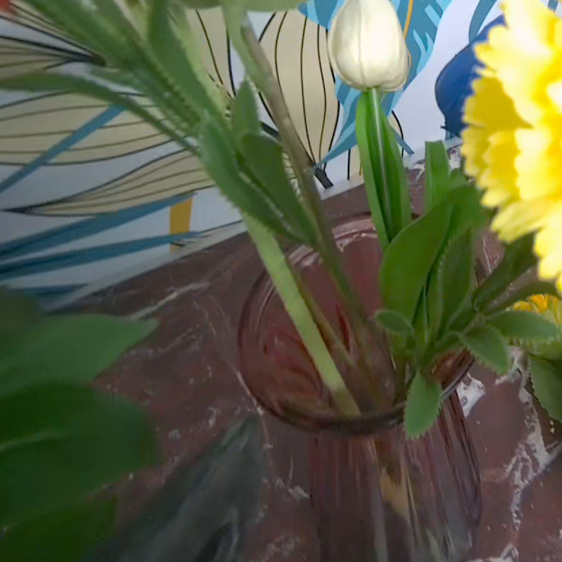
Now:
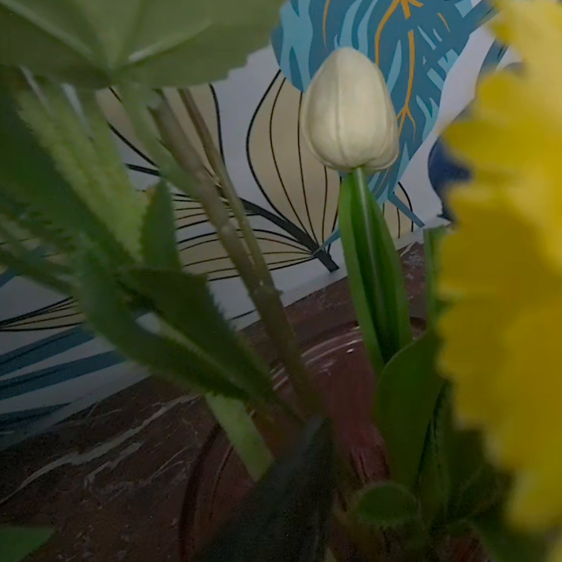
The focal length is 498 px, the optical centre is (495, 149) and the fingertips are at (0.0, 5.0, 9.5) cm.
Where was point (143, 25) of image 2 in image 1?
out of view
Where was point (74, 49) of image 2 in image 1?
out of view
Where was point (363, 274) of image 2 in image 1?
[375, 174]
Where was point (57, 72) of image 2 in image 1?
out of view
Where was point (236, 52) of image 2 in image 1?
out of view
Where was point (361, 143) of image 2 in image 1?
[378, 67]
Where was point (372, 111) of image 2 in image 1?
[387, 41]
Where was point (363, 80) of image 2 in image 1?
[380, 13]
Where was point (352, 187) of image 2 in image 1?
[366, 104]
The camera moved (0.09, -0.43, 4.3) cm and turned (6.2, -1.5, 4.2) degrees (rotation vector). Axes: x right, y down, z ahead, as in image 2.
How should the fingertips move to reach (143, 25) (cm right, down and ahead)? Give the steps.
Match in image 1: out of view, so can't triangulate
Estimated depth ≈ 9.4 cm
Right of the camera ≈ -6.7 cm
Down from the camera ≈ -2.2 cm
From the fingertips = (right, down, depth) - fingertips = (-6.7, -2.2, 9.4) - (0.0, 5.0, 9.5) = (-6.7, -7.2, -0.1) cm
Between the fingers? no
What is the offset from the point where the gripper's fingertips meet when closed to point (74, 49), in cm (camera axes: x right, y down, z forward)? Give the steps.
Match in image 1: out of view, so can't triangulate
Estimated depth ≈ 9.3 cm
Right of the camera ≈ -7.9 cm
Down from the camera ≈ -1.7 cm
From the fingertips = (right, down, depth) - fingertips = (-7.9, -1.7, 9.3) - (0.0, 5.0, 9.5) = (-7.9, -6.7, -0.2) cm
Between the fingers? no
